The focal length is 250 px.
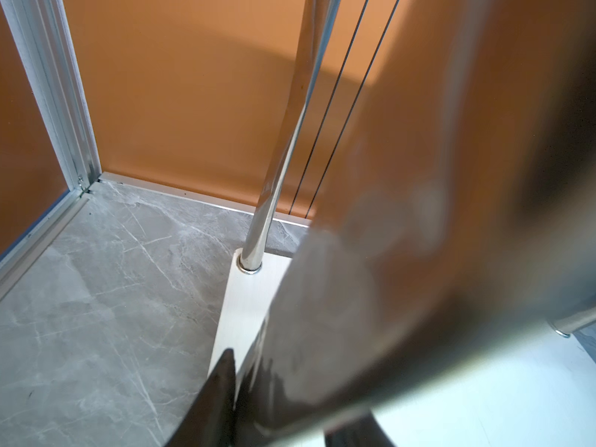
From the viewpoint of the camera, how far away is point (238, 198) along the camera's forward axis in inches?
19.06

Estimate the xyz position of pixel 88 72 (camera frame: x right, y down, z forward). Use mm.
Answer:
(-299, -202, 331)

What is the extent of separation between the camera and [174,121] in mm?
383

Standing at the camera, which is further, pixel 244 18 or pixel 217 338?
pixel 244 18

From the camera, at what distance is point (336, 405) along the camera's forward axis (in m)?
0.063

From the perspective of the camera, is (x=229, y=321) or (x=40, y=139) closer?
(x=229, y=321)

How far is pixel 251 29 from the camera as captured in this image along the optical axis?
31.3 centimetres

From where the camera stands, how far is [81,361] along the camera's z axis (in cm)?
23.5

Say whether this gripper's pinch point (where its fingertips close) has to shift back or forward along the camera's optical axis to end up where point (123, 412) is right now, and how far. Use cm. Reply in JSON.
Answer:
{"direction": "forward", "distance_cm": 12.8}

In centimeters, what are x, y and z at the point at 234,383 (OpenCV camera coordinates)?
(-2.1, 4.9, 8.1)

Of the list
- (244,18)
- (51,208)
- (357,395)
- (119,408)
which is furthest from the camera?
(51,208)

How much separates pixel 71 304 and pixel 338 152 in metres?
0.413

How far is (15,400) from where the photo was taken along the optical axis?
202 millimetres

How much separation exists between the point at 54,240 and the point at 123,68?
0.238 metres

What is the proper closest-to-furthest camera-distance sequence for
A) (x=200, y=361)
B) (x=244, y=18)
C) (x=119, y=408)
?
1. (x=119, y=408)
2. (x=200, y=361)
3. (x=244, y=18)

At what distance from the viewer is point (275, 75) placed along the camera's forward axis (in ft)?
1.144

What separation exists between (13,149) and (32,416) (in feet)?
0.899

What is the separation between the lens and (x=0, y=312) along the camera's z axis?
23.6cm

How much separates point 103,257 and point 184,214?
127mm

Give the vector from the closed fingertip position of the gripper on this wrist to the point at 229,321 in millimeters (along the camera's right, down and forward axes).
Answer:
(-60, 41, 150)

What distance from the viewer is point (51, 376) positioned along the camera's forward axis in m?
0.220

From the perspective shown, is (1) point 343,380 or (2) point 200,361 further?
(2) point 200,361

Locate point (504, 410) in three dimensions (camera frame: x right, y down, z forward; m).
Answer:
(0.210, 0.179, 0.277)

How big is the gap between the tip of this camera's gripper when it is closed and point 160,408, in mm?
220

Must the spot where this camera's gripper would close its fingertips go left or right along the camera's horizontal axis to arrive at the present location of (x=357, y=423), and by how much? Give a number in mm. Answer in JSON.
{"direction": "right", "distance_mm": 23}

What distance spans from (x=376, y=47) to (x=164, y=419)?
0.464 metres

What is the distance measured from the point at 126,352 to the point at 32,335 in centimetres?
9.1
